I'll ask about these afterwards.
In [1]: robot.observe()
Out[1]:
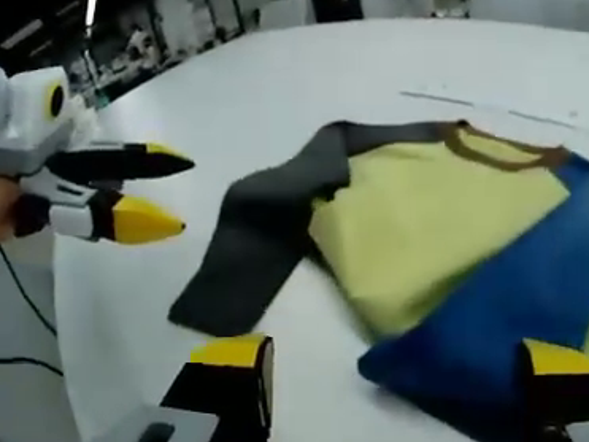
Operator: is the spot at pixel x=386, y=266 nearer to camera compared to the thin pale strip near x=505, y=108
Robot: yes
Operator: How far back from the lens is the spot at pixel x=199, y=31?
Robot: roughly 15.9 feet
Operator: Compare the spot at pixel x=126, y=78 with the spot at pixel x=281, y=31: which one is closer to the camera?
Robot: the spot at pixel x=281, y=31
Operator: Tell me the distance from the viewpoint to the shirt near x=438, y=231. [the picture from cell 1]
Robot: roughly 0.7 feet
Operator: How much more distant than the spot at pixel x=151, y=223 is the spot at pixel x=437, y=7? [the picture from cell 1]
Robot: roughly 7.0 feet
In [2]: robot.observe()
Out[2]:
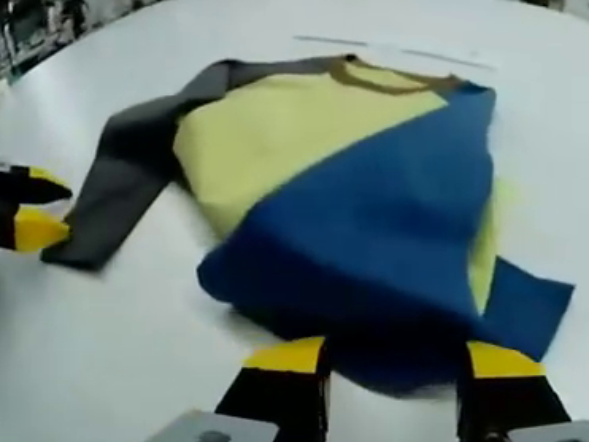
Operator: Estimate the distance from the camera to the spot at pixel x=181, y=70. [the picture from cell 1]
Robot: roughly 4.4 feet
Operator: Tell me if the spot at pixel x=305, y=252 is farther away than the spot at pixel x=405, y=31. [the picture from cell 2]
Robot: no
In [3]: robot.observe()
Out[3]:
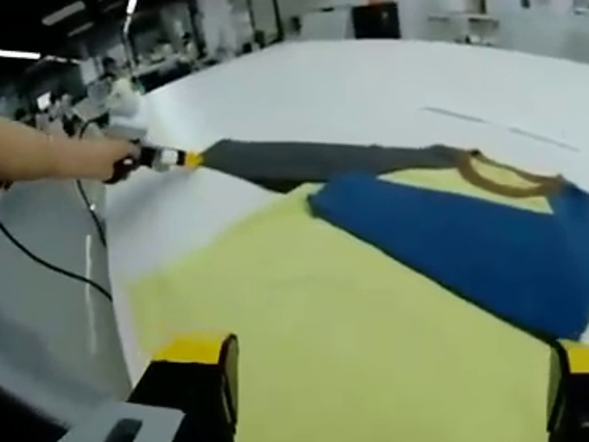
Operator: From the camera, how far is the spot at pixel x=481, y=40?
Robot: roughly 7.5 feet
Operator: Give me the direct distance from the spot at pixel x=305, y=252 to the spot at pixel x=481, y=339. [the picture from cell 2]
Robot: roughly 0.2 feet
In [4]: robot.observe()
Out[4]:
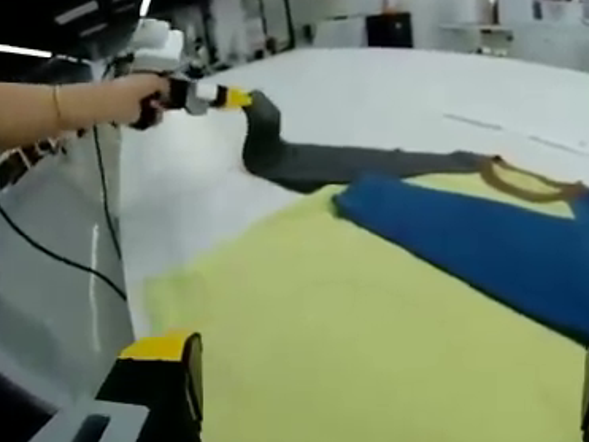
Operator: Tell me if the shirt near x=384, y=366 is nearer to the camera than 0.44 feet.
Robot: no
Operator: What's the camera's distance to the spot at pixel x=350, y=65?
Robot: roughly 3.5 feet
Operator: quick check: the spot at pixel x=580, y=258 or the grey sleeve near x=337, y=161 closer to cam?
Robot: the spot at pixel x=580, y=258
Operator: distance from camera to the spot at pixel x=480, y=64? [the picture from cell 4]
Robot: roughly 2.6 feet
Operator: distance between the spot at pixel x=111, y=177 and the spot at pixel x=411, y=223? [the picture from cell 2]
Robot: roughly 0.8 feet
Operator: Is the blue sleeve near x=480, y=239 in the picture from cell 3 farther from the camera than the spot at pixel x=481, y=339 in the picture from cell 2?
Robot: yes
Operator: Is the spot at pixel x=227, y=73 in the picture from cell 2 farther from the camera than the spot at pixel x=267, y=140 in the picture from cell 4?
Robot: no
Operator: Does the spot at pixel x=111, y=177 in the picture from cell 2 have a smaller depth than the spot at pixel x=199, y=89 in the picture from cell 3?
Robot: yes
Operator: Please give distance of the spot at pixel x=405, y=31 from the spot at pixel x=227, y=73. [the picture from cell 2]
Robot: roughly 0.9 feet
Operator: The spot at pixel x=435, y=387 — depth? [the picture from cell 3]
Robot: roughly 0.6 feet
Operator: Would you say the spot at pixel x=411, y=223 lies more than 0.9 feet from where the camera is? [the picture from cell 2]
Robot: no
